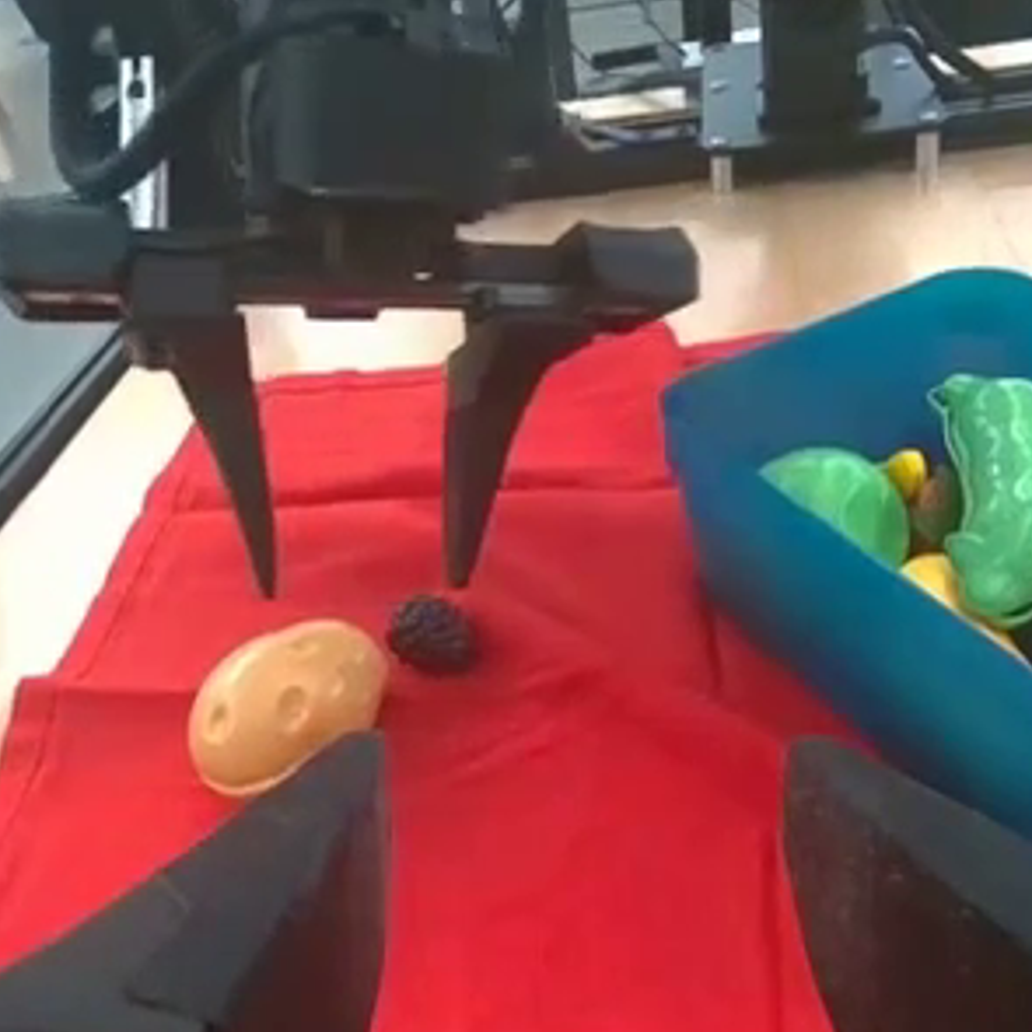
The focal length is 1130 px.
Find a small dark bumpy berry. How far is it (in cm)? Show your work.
Position in the image: (432, 631)
Edge pixels: (394, 621), (477, 649)
Size in pixels = sqrt((477 - 394)**2 + (649 - 621)**2) = 88 px
Actual size ~ 2.9 cm
Depth = focal length * actual size / size in pixels = 1130 * 2.9 / 88 = 37.2 cm
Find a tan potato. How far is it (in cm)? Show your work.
Position in the image: (292, 690)
Edge pixels: (191, 754), (374, 645)
Size in pixels = sqrt((374 - 191)**2 + (754 - 645)**2) = 213 px
Actual size ~ 5.9 cm
Depth = focal length * actual size / size in pixels = 1130 * 5.9 / 213 = 31.3 cm
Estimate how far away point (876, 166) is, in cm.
61.2
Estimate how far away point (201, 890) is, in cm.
7.1
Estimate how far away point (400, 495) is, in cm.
43.6
